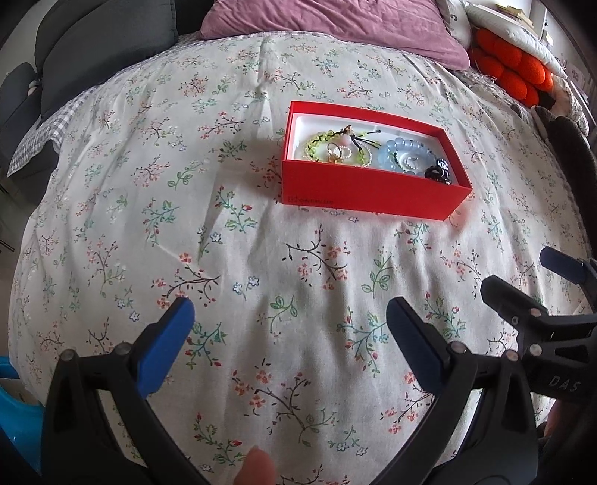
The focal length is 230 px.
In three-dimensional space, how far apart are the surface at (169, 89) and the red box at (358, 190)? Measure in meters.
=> about 0.376 m
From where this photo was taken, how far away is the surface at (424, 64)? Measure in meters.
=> about 0.351 m
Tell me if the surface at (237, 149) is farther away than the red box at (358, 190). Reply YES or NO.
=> YES
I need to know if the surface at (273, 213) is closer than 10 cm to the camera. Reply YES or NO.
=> NO
